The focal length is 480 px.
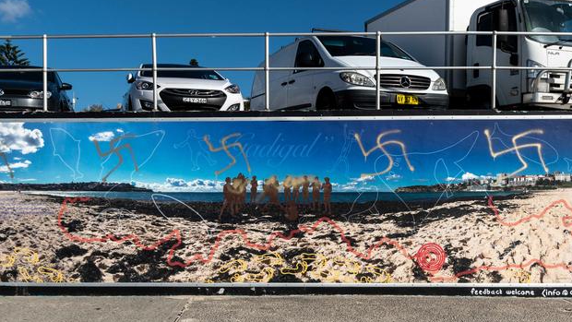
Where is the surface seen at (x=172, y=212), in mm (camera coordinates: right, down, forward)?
(-1516, 687, 6426)

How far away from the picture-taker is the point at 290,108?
7964 millimetres

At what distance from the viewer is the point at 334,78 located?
6.89 meters

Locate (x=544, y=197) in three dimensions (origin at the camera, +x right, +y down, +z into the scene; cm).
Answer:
(344, 49, 644)

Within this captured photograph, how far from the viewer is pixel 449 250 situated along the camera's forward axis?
6.36 metres

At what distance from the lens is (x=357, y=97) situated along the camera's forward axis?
6667 mm

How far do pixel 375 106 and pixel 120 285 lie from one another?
414 centimetres

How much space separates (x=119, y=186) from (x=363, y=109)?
3.44 metres

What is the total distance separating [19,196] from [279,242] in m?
3.54

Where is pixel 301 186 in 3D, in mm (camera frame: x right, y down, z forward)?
(202, 343, 6422)

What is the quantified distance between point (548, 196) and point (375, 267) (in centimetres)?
250

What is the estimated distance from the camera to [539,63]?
6.83m

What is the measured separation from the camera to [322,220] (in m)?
6.41

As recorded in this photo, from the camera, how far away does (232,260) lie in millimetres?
6353

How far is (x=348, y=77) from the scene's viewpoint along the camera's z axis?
6.77 metres

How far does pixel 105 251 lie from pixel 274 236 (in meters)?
2.24

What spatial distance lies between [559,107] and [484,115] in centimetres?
123

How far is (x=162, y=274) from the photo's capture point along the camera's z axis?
633 cm
